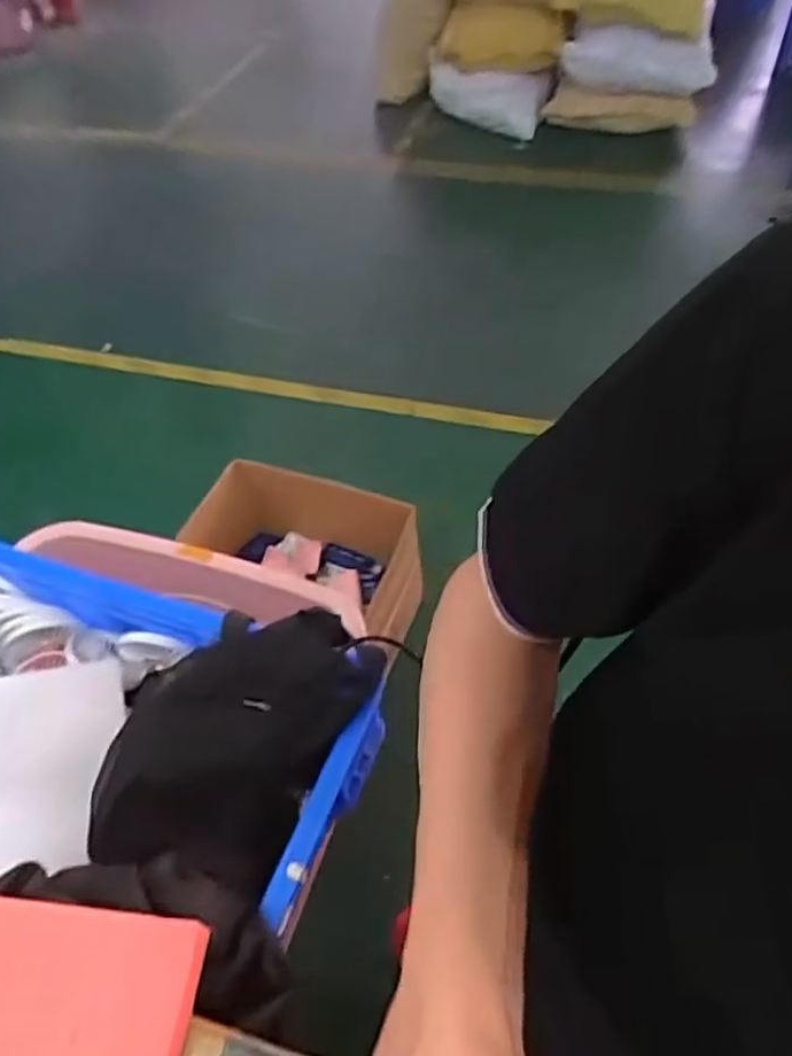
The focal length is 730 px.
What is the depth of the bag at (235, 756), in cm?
67.8
